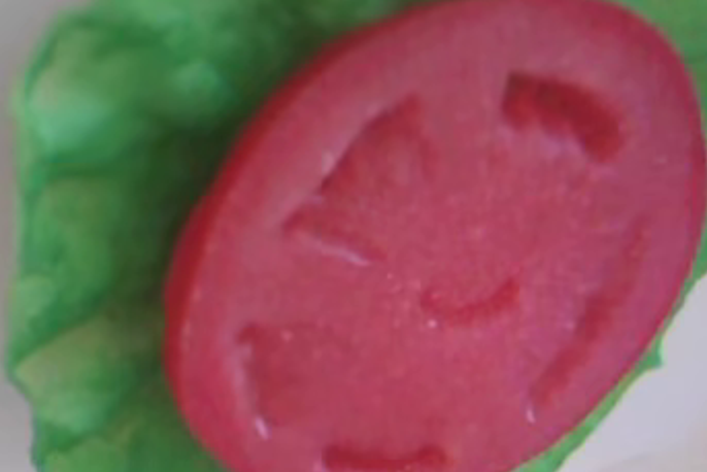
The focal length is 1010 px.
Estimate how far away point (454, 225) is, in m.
0.138
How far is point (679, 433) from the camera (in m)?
0.234
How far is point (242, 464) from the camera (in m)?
0.140
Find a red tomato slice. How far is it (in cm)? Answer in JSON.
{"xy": [448, 231], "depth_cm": 13.9}
